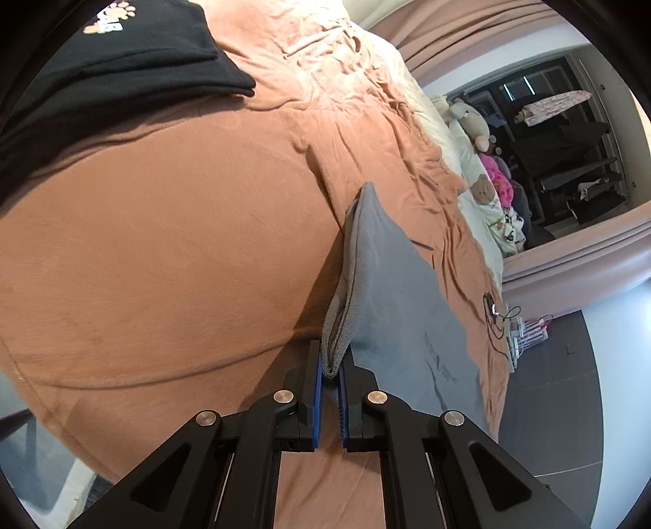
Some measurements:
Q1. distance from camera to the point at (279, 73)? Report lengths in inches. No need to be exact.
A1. 13 inches.

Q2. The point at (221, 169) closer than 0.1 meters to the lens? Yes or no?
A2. No.

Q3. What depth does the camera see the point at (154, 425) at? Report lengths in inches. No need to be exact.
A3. 4 inches.

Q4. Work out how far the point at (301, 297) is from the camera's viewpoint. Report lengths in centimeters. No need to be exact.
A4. 23 centimeters.

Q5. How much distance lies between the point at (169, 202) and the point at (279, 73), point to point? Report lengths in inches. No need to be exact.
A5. 14 inches.

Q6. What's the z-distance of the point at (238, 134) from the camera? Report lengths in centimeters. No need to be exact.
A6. 23 centimeters.

